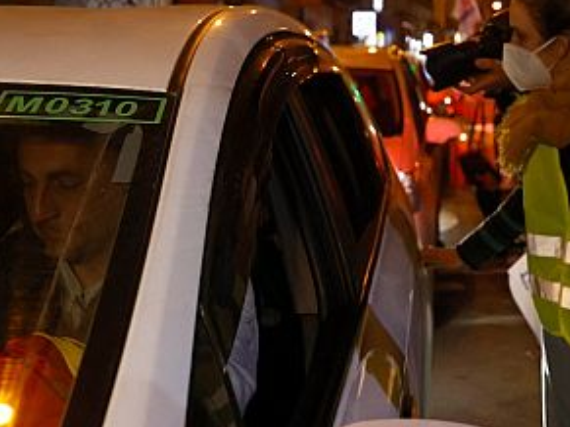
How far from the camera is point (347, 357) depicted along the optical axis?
7.31 ft

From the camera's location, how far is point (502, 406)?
5944mm

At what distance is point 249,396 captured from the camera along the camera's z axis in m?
2.21

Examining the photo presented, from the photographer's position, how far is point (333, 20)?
46122 mm

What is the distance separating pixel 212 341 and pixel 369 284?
3.64 ft

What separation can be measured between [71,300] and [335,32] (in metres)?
45.7

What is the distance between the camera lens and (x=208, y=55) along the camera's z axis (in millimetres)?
1926

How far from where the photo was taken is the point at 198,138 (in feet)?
5.62

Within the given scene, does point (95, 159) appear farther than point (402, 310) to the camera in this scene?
No

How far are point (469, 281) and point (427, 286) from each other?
554cm

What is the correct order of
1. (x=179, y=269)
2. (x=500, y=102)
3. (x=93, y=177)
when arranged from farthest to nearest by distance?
(x=500, y=102), (x=93, y=177), (x=179, y=269)

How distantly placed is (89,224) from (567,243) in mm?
1740

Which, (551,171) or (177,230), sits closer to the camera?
(177,230)

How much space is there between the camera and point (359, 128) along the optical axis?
339 centimetres

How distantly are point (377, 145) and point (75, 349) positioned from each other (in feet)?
6.80

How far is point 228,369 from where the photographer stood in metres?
1.83

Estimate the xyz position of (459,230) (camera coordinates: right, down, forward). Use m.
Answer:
(1.65, 0.16, 11.32)

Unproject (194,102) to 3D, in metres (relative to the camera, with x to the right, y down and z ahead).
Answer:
(-0.13, -0.16, 1.79)

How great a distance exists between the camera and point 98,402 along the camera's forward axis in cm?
142

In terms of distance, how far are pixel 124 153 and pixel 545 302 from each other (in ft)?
6.04

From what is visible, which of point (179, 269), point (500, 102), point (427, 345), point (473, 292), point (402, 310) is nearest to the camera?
point (179, 269)

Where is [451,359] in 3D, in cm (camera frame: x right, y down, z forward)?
(95, 84, 687)

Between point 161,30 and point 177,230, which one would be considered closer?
point 177,230
